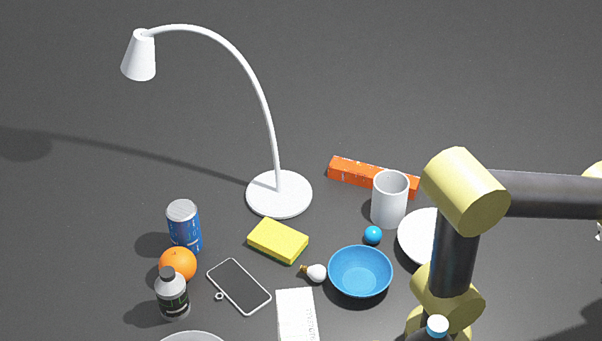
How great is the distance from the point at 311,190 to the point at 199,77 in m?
0.574

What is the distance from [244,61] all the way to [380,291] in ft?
1.755

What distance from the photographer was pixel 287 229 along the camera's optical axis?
1.485m

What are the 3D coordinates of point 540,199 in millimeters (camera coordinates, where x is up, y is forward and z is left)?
(-46, 1041, -371)

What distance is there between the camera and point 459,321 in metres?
1.190

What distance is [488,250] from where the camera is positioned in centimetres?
147.5

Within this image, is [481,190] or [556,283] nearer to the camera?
[481,190]

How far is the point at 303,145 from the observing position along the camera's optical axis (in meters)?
1.731

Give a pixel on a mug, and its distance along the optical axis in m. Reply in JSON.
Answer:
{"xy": [387, 204], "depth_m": 1.467}

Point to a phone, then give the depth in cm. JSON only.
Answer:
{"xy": [238, 287], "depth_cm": 139.6}

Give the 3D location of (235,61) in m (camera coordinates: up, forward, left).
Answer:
(0.326, 2.011, 0.196)

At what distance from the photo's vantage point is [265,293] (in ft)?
4.546

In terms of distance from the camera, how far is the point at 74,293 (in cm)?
139.7

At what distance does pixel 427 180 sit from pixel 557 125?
2.987 feet

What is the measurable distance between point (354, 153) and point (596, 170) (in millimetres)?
675

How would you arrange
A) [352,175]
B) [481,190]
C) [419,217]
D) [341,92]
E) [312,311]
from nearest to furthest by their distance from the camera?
[481,190]
[312,311]
[419,217]
[352,175]
[341,92]

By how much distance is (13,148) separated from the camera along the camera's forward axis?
1.731 metres

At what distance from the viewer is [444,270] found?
111.6 cm

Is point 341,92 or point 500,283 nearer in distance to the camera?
point 500,283
